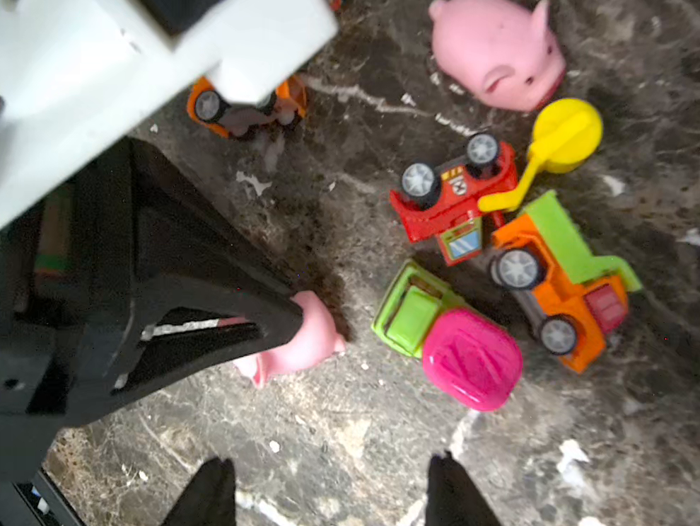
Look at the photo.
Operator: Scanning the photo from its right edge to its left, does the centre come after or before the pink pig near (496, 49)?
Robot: After
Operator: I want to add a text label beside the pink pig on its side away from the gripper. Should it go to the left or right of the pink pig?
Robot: Right
